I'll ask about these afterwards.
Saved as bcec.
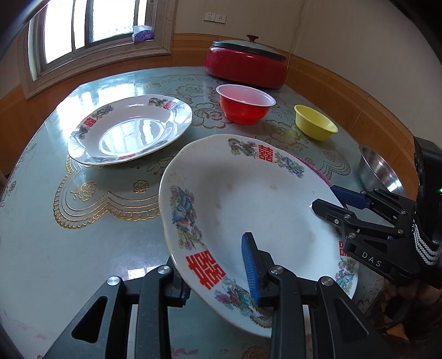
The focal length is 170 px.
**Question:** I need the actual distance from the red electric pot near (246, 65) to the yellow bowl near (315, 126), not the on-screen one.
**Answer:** Approx. 13.4 in.

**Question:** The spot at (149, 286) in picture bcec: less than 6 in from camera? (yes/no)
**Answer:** Yes.

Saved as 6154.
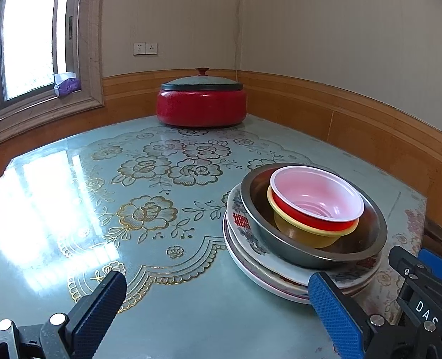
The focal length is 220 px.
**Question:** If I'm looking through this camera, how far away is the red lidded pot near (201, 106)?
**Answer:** Approx. 25.8 in.

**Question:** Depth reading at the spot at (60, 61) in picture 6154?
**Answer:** Approx. 38.0 in.

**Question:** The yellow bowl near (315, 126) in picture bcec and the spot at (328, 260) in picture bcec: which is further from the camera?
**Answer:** The yellow bowl near (315, 126) in picture bcec.

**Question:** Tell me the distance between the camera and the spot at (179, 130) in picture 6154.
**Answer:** Approx. 26.7 in.

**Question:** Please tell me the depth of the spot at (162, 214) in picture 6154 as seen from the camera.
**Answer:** Approx. 12.3 in.

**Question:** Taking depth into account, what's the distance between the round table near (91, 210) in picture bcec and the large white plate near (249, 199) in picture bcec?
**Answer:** Approx. 7.1 in.

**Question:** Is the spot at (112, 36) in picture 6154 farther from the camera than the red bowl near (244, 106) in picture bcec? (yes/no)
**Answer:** Yes.

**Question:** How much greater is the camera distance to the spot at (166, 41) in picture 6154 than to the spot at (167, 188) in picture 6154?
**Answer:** Approx. 36.2 in.

